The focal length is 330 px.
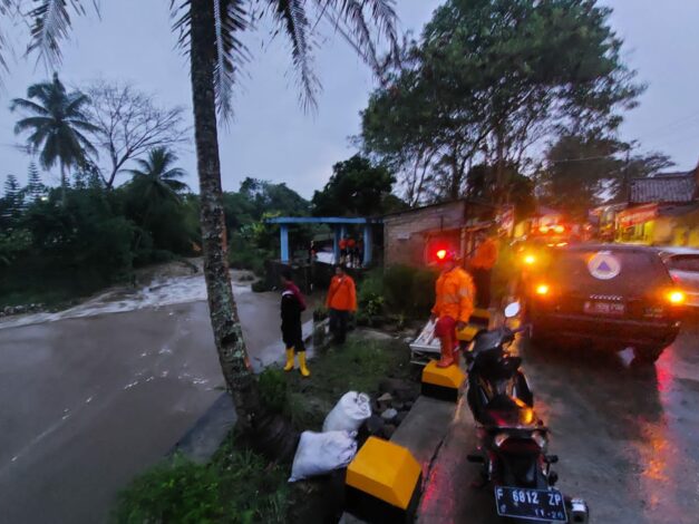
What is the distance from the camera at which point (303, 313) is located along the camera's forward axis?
428 inches

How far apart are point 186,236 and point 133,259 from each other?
23.5 feet

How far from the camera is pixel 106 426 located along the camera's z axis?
188 inches

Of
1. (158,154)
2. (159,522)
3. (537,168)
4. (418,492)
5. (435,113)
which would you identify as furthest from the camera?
(158,154)

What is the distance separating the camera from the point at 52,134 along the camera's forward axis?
18.3 m

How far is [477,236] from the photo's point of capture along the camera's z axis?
505 inches

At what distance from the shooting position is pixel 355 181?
18.0 metres

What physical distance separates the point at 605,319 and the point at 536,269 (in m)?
1.02

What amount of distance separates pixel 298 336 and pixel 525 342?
3700 mm

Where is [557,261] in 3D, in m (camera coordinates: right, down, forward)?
(2.92, 0.00, 5.01)

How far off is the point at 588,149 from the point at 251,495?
69.6ft

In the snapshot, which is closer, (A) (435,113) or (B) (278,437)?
(B) (278,437)

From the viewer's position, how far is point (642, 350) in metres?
4.91

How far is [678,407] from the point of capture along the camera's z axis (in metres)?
3.93

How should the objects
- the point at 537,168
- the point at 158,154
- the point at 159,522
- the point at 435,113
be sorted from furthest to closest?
the point at 158,154 > the point at 537,168 > the point at 435,113 > the point at 159,522

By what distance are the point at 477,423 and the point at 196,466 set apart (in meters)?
2.11

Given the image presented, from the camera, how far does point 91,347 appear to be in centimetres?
830

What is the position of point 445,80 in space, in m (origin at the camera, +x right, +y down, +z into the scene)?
(3.12, -6.04, 11.38)

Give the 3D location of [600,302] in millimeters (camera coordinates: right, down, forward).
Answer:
(3193, 529, 4591)

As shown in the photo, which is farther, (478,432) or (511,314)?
(511,314)

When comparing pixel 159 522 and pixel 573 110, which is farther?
pixel 573 110

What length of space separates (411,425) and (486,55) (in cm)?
1148

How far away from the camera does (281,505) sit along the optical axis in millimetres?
2468
